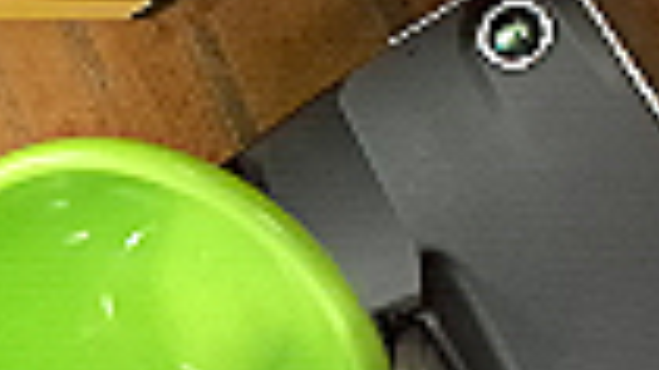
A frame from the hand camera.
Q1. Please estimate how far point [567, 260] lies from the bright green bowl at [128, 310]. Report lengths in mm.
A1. 419 mm.

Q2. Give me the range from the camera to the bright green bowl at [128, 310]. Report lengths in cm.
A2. 17 cm.

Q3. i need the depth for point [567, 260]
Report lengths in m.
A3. 0.50 m.

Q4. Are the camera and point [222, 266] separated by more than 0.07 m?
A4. Yep.

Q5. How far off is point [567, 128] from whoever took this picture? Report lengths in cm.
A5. 48 cm.

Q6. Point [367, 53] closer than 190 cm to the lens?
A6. Yep.

